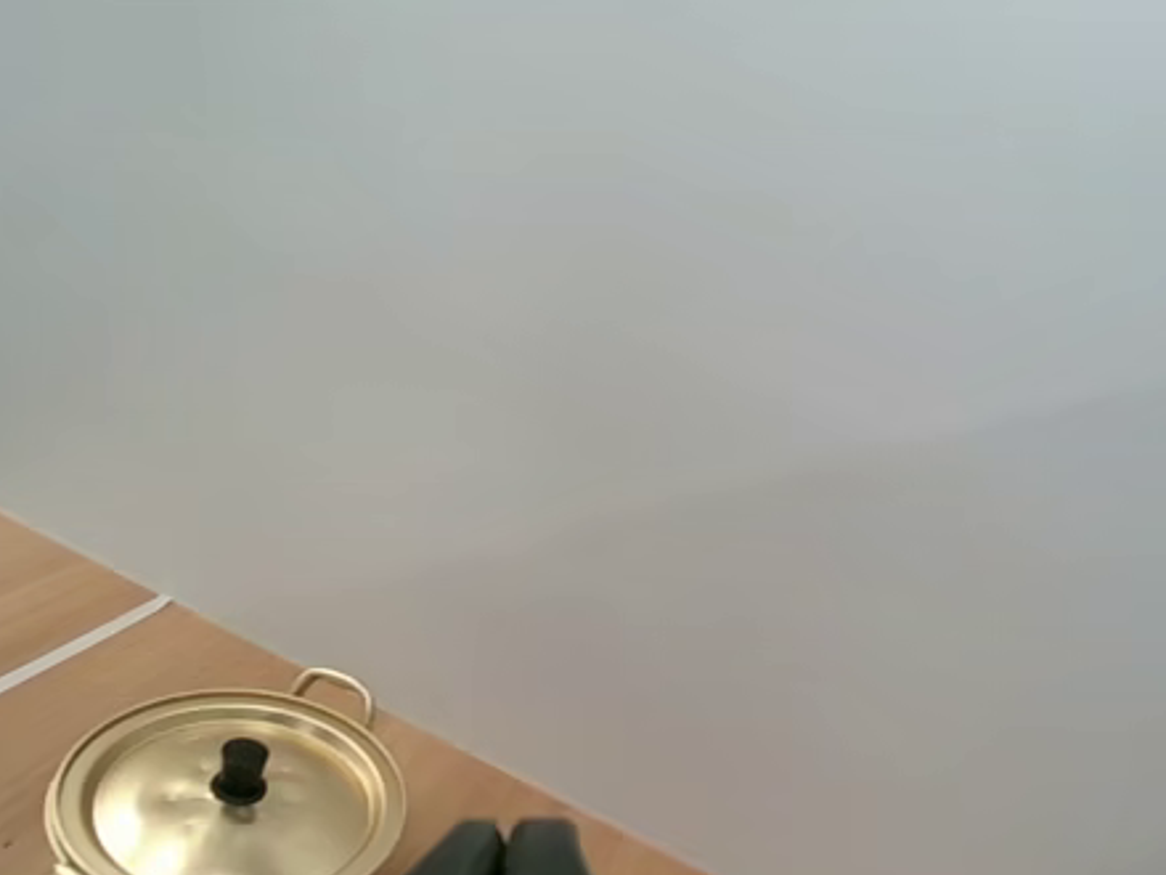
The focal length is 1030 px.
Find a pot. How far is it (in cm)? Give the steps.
Pixel: (218, 820)
Endpoints: (51, 871), (405, 802)
Apparent span = sqrt((405 - 51)**2 + (871 - 802)**2) = 361 px
Actual span ~ 17.0 cm
Depth = focal length * actual span / apparent span = 1030 * 17.0 / 361 = 48.5 cm
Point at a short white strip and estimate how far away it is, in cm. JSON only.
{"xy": [49, 661], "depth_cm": 67.5}
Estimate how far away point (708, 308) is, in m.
0.553
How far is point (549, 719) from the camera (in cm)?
68.6
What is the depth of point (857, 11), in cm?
47.9
